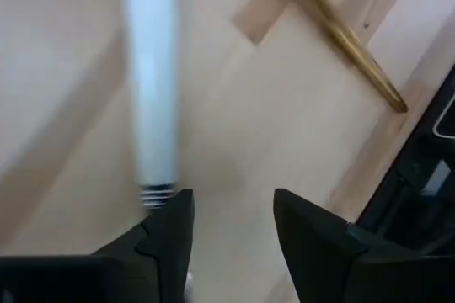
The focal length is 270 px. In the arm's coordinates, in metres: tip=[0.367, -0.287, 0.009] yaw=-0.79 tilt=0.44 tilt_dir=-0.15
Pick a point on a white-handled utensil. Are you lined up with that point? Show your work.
White-handled utensil: at (152, 102)
Where the gripper would land: (227, 198)
Error right in the image ≈ -0.031 m
Error up in the image ≈ 0.039 m
Image right, in the arm's axes = (cos(yaw), sin(yaw)) = (cos(-0.79), sin(-0.79)) = (0.704, -0.710)
Image up, in the arm's axes = (-sin(yaw), cos(yaw)) = (0.710, 0.704)
Move = error right × image right + error up × image up = -0.031 × (0.704, -0.710) + 0.039 × (0.710, 0.704) = (0.006, 0.049) m
New position = tip + move = (0.367, -0.287) + (0.006, 0.049) = (0.373, -0.238) m
Length of the move = √(0.006² + 0.049²) = 0.049 m
Lined up (within 0.02 m)? 0.049 ≥ 0.02, so no
